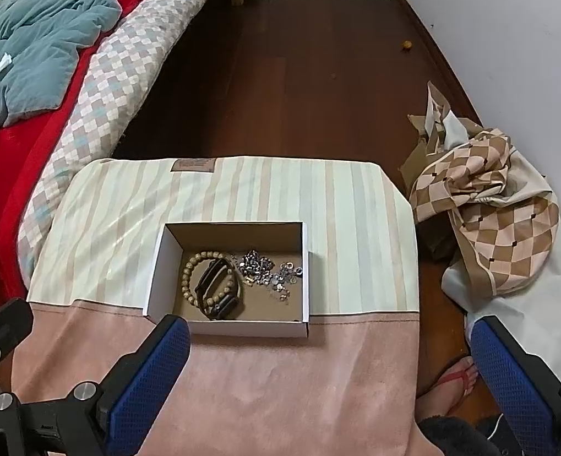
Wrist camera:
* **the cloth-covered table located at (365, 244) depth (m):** 0.446
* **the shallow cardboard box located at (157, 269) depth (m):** 0.384
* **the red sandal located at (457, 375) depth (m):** 0.662
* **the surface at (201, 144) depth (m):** 1.210
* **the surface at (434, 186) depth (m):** 0.707
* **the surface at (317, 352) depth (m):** 0.380
